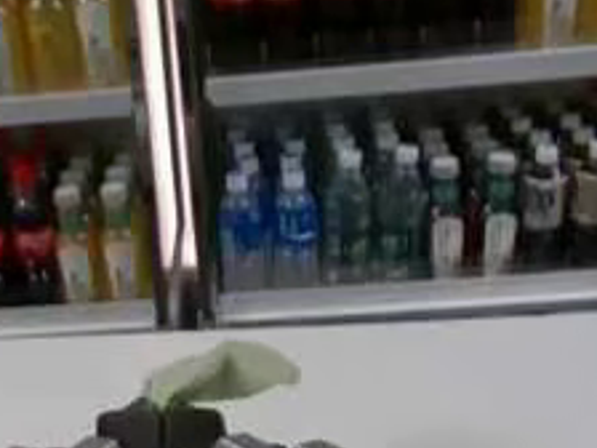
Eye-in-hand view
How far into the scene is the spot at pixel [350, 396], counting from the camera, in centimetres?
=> 40.5cm from the camera.
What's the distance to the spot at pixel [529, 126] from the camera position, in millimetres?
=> About 1350mm.
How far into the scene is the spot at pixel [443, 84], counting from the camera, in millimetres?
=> Close to 1185mm.
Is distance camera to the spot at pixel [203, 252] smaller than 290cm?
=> Yes
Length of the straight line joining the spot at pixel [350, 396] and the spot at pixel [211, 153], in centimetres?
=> They're about 87.6cm apart.
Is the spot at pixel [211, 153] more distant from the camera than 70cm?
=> Yes
